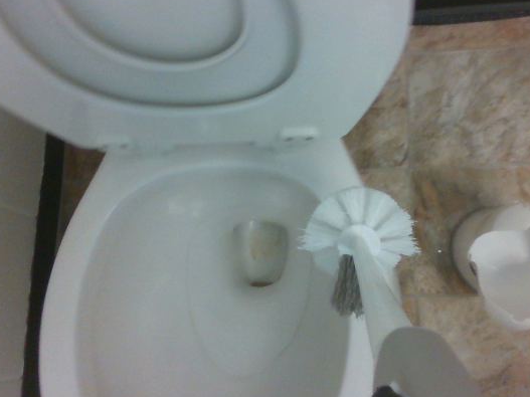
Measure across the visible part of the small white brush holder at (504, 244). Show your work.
Actual size ≈ 14.4 cm
Opposite edges: (496, 320), (512, 205)
Size in the image = √((512 - 496)² + (320 - 205)²) = 116 px
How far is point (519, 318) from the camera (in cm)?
74.2
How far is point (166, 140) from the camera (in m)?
0.59
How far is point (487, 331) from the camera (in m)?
0.90
